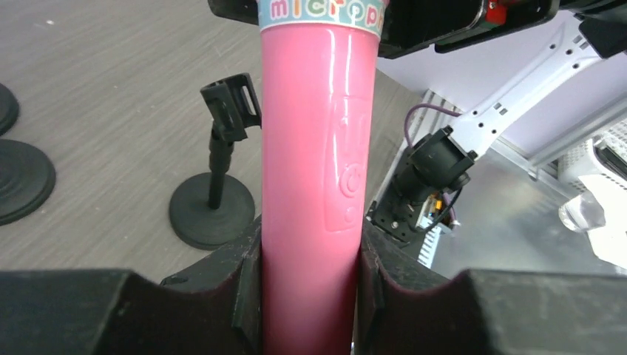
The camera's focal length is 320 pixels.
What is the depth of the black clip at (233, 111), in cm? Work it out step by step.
Actual size ~ 5.0 cm
Edge pixels: (223, 79), (243, 139)
Apparent size = sqrt((243 - 223)**2 + (139 - 79)**2) = 63 px
Depth = focal length * actual size / apparent size = 320 * 5.0 / 63 = 25.4 cm
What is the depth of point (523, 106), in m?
0.40
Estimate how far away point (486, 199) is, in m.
0.63
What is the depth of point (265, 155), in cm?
10.1
